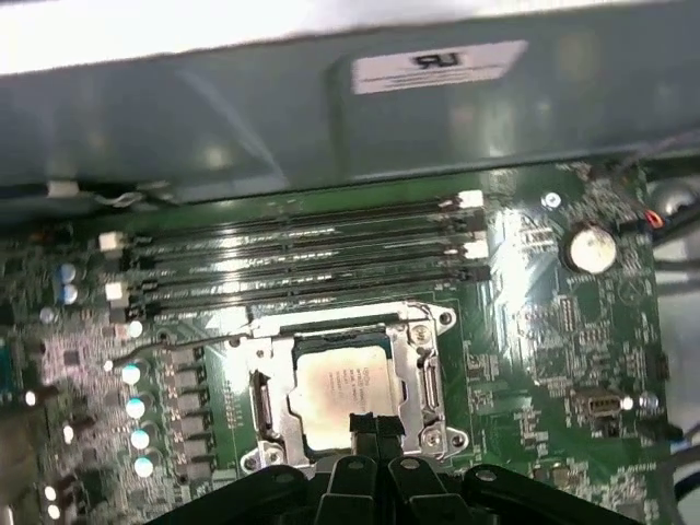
- How far does the camera sit from the socket seen at (421, 366), in centimeters?
= 18.9
- Find the depth of the green motherboard seen at (547, 329). Measure in centimeters.
= 19.4
- How much distance separates the camera from the grey case wall seen at (220, 109), in centimeters?
= 9.1
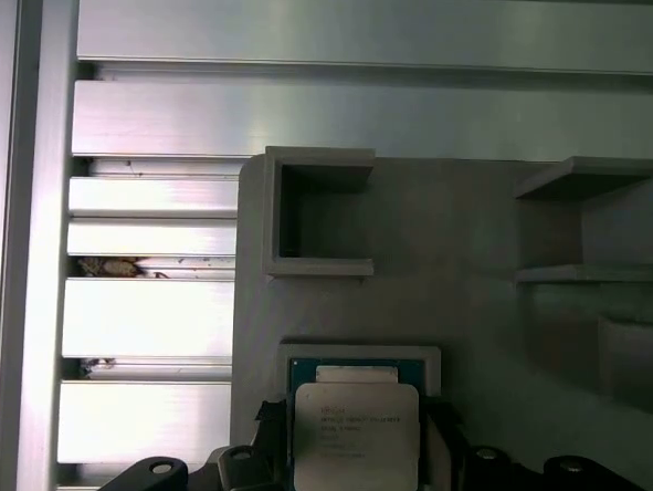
- How far does the camera sit from the cpu seen at (355, 422), in centimeters?
= 14.8
- Find the depth of the surface at (395, 221). Measure in centimeters.
= 16.9
- How much distance separates the camera from the surface at (368, 233), in centimeters?
= 16.9
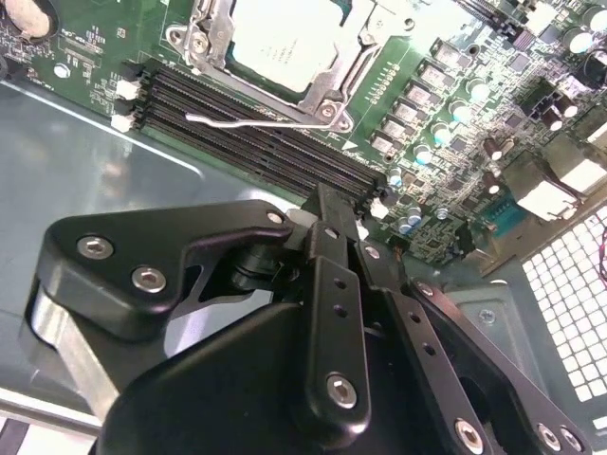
- How far does the camera sit from the cpu seen at (285, 43), in centimeters?
= 17.1
- Find the depth of the socket seen at (204, 38). Measure in centimeters.
= 17.5
- How much distance separates the camera from the surface at (229, 31), in centimeters?
= 17.1
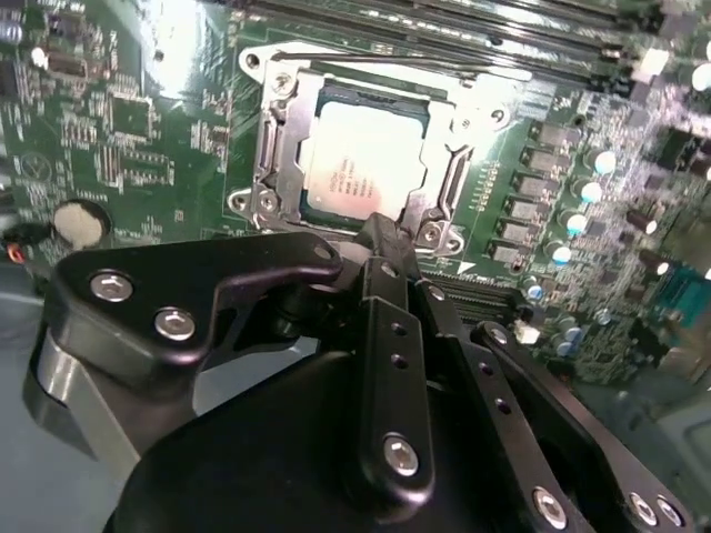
- How far does the camera sit from the surface at (92, 70), in centimeters?
= 16.2
- Find the depth of the metal-framed socket seen at (269, 146). Measure in centimeters.
= 17.0
- How much distance separates the camera from the cpu seen at (363, 167), in centimeters?
= 17.2
